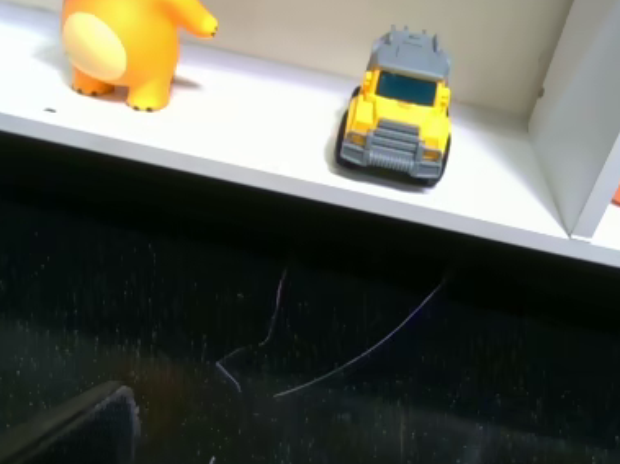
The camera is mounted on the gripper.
(1) How wide must the gripper open to fit around the truck? (in centimeters) Digits only.
Solution: 5.0
(2) Between the truck @ (399, 103) and the shelf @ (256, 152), what's the distance? (in centimeters) Digits only.
Solution: 8.5
(3) How much distance lies between the table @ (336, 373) and the orange duck @ (126, 31), point to point? (in centimeters) Digits only.
Solution: 22.2
